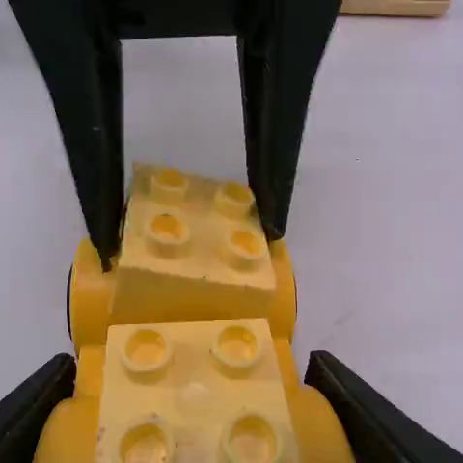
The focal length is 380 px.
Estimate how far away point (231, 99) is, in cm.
23.3
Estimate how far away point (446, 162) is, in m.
0.19
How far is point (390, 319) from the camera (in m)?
0.13
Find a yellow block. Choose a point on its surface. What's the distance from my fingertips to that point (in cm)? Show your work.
Where the fingertips would meet: pixel (197, 374), depth ≈ 9.5 cm
Yellow block: pixel (192, 393), depth ≈ 6.8 cm
Ahead = object depth − fingertip depth = 6.8 − 9.5 = -2.7 cm
Right of the fingertips ≈ -0.1 cm
Down from the fingertips ≈ -0.7 cm
Distance = √(ahead² + right² + down²) = √((-2.7)² + (-0.1)² + (-0.7)²) = 2.8 cm
